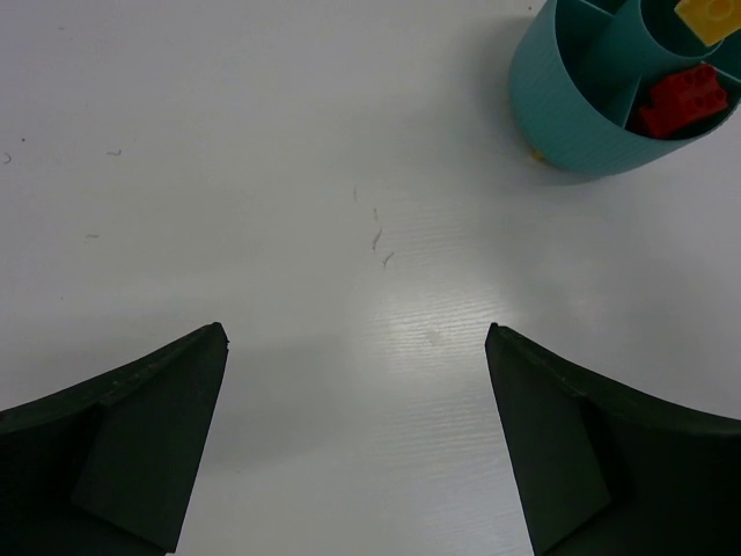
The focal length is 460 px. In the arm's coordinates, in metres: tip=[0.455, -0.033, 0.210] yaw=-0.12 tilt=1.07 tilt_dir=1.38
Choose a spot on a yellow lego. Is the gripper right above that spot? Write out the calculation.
Yellow lego: pixel (713, 20)
Where the gripper would land: (331, 354)
Offset right in the image ≈ 0.210 m
Offset up in the image ≈ 0.182 m
Image right, in the arm's axes = (cos(yaw), sin(yaw)) = (cos(-0.12), sin(-0.12)) = (0.993, -0.120)
Image up, in the arm's axes = (-sin(yaw), cos(yaw)) = (0.120, 0.993)
Move = offset right * image right + offset up * image up = 0.210 * (0.993, -0.120) + 0.182 * (0.120, 0.993) = (0.230, 0.156) m
New position = tip + move = (0.455, -0.033) + (0.230, 0.156) = (0.685, 0.123) m
Distance to move = sqrt(0.230^2 + 0.156^2) = 0.278 m
Lined up (within 0.02 m)? 0.278 >= 0.02, so no
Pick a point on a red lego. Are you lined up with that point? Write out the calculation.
Red lego: pixel (686, 97)
Where the gripper would land: (331, 354)
Offset right in the image ≈ 0.217 m
Offset up in the image ≈ 0.155 m
Image right, in the arm's axes = (cos(yaw), sin(yaw)) = (cos(-0.12), sin(-0.12)) = (0.993, -0.120)
Image up, in the arm's axes = (-sin(yaw), cos(yaw)) = (0.120, 0.993)
Move = offset right * image right + offset up * image up = 0.217 * (0.993, -0.120) + 0.155 * (0.120, 0.993) = (0.234, 0.128) m
New position = tip + move = (0.455, -0.033) + (0.234, 0.128) = (0.689, 0.095) m
Distance to move = sqrt(0.234^2 + 0.128^2) = 0.267 m
Lined up (within 0.02 m)? 0.267 >= 0.02, so no
